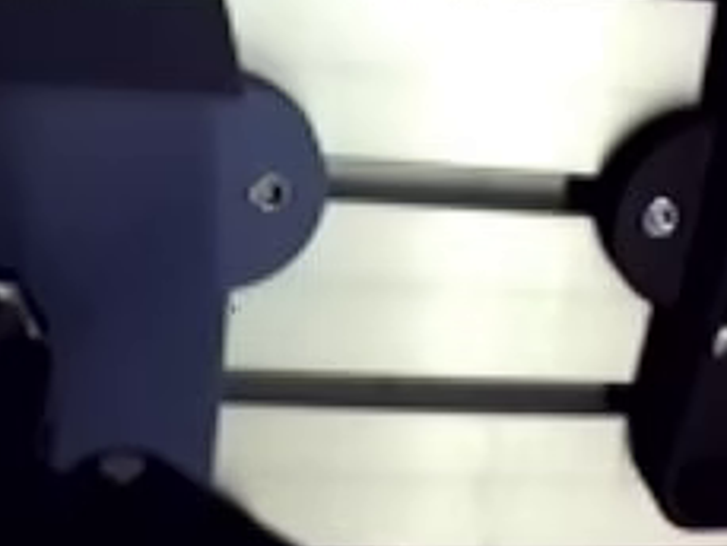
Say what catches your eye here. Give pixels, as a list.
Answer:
- shiny bolt (271,192)

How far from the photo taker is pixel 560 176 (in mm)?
264

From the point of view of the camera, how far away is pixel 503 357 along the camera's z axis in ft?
0.897

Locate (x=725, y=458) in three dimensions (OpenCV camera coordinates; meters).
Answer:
(0.091, 0.046, 0.293)

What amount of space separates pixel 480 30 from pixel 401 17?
1.7 cm

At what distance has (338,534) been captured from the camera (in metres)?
0.289

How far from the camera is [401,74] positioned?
0.796 ft

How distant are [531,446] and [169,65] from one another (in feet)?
0.478

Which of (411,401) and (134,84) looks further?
(411,401)

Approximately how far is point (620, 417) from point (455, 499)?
0.044 m

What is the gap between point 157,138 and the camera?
168mm

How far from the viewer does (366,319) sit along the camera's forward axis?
0.264 meters

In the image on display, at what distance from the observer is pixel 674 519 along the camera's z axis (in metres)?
0.277

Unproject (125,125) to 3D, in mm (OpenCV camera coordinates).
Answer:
(-33, -21, 167)

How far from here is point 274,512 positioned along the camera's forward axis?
11.18 inches

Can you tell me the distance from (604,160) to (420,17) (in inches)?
2.04

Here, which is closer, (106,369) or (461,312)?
(106,369)

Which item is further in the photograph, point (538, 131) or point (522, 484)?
point (522, 484)
